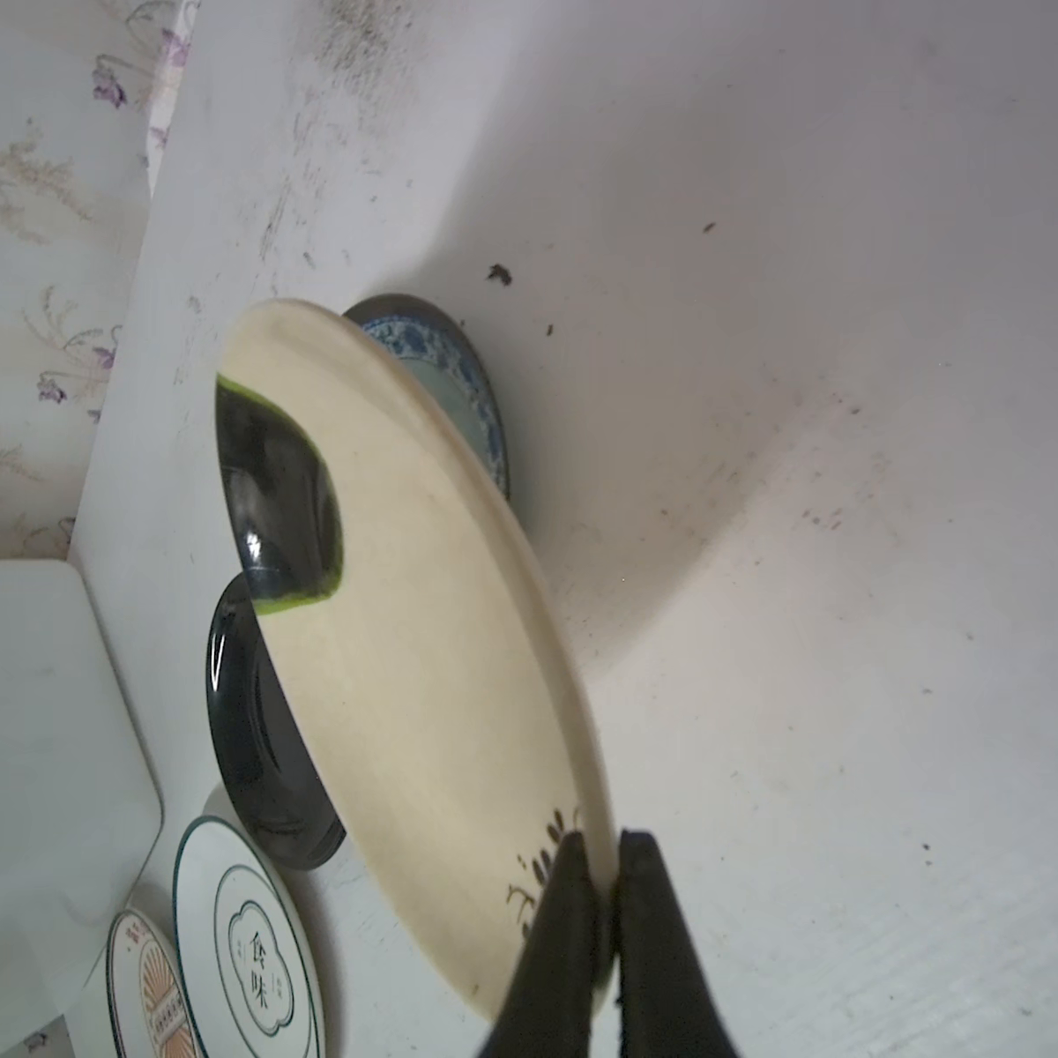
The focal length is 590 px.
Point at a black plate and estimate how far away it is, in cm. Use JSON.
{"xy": [280, 799], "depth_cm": 33.1}
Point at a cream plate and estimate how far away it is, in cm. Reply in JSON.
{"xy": [427, 674], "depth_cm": 14.3}
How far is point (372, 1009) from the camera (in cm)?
30.6
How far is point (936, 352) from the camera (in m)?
0.150
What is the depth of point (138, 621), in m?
0.462
